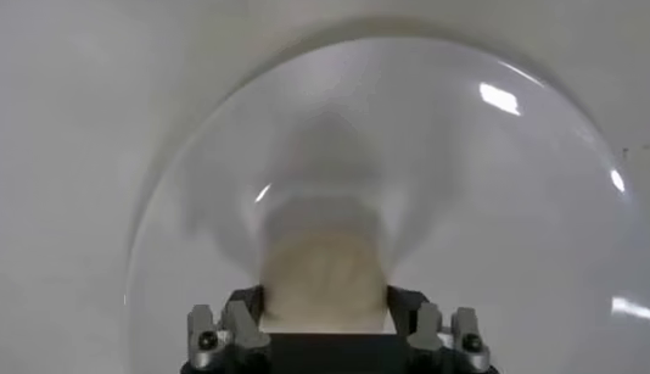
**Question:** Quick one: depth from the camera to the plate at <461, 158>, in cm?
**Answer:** Around 24.8 cm.

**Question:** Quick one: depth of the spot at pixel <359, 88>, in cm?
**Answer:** Around 22.9 cm.

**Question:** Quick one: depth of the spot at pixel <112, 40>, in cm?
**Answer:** Around 23.2 cm.

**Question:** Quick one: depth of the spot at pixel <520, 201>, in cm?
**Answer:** Around 25.4 cm.

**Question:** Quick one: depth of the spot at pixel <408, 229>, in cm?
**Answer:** Around 24.7 cm.

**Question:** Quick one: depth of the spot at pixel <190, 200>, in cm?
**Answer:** Around 22.7 cm.

